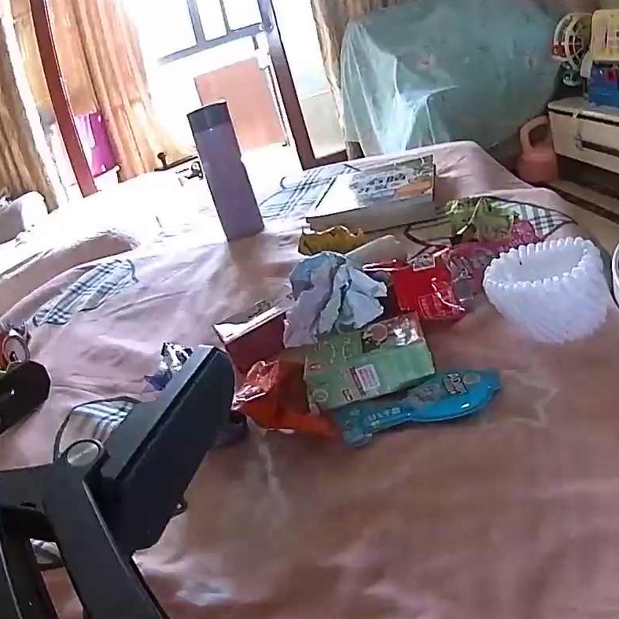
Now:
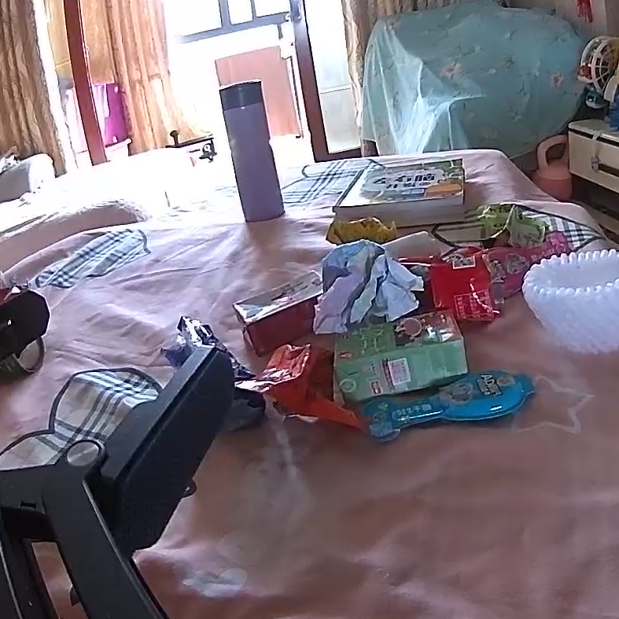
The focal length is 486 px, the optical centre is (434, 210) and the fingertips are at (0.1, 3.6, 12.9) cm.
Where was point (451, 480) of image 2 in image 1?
[420, 481]
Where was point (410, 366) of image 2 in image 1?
[378, 372]
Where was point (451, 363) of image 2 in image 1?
[418, 365]
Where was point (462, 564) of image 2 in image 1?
[431, 562]
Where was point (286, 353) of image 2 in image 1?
[259, 369]
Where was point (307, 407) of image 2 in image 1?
[279, 421]
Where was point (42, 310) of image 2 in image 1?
[41, 375]
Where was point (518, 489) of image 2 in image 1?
[486, 486]
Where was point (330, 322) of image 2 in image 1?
[299, 336]
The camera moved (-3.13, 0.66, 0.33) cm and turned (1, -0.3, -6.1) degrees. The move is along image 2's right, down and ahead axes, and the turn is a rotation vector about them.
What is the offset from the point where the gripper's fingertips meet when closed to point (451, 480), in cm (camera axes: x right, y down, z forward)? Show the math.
Match in image 1: (420, 481)
Lens distortion: too large to triangulate
Depth by eye: about 23.2 cm
Right of the camera: about 0.9 cm
Down from the camera: about 14.6 cm
From the fingertips = (right, down, depth) - fingertips = (0.9, 14.6, 23.2) - (0.1, 3.6, 12.9) = (0.8, 11.0, 10.3) cm
Between the fingers? no
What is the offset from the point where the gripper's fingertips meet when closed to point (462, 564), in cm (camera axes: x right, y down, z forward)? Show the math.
Match in image 1: (431, 562)
Lens distortion: too large to triangulate
Depth by eye: about 18.1 cm
Right of the camera: about 1.3 cm
Down from the camera: about 16.4 cm
From the fingertips = (right, down, depth) - fingertips = (1.3, 16.4, 18.1) - (0.1, 3.6, 12.9) = (1.2, 12.8, 5.2) cm
Between the fingers? no
